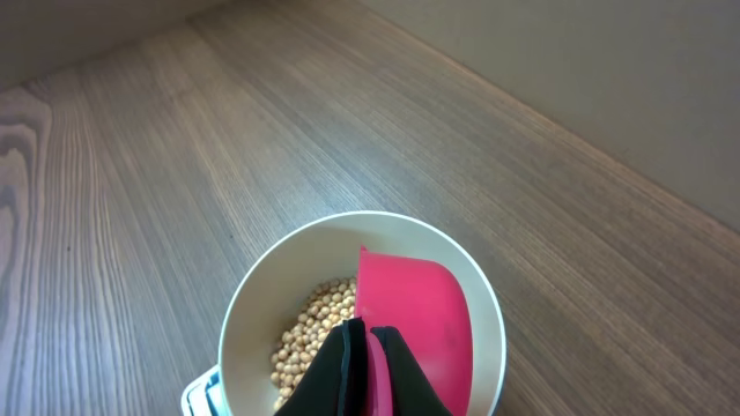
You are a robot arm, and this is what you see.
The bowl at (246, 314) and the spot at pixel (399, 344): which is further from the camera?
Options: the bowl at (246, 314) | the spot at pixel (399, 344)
the bowl at (246, 314)
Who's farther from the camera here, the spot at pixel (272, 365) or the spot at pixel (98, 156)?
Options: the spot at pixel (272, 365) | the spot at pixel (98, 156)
the spot at pixel (98, 156)
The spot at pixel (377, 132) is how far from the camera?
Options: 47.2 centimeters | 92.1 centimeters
47.2 centimeters
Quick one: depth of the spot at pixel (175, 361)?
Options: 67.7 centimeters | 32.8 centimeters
32.8 centimeters
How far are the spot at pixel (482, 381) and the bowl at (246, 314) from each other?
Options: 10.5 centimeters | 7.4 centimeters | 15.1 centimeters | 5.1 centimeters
15.1 centimeters
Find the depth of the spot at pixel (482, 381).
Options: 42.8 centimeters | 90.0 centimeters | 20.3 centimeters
20.3 centimeters
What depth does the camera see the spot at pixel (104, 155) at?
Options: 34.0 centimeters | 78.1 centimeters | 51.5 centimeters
51.5 centimeters
